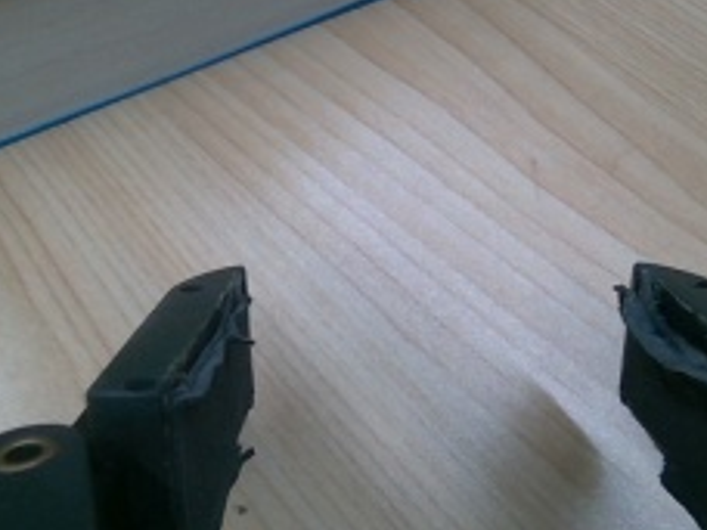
The picture puts the surface at (234, 438) at a depth of 83mm.
By my estimate, the blue-edged book at pixel (38, 32) is 120mm from the camera.
By my estimate, the surface at (348, 401) is 114mm from the camera.
